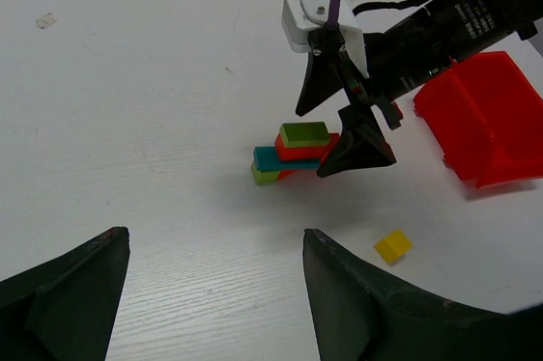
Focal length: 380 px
In the gripper's forward direction, the gap from the tips to the yellow cube measures 13.8cm.
To center on the yellow cube, the arm must translate right.
